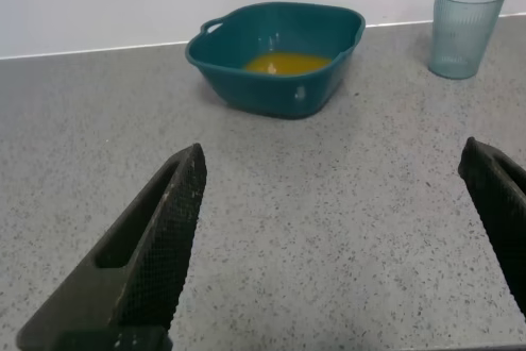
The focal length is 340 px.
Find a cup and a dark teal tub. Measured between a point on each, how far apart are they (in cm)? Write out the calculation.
Cup: at (455, 54), depth ≈ 46.4 cm
Dark teal tub: at (318, 30), depth ≈ 53.4 cm
Difference across the image ≈ 19.4 cm
Depth difference = 53.4 − 46.4 = 7.0 cm
Distance = √(difference across the image² + depth difference²) = √(19.4² + 7.0²) = 20.6 cm
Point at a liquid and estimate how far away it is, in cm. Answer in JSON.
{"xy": [275, 63], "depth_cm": 55.3}
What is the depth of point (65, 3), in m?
0.609
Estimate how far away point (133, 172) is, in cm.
40.1
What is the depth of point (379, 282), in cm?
28.3
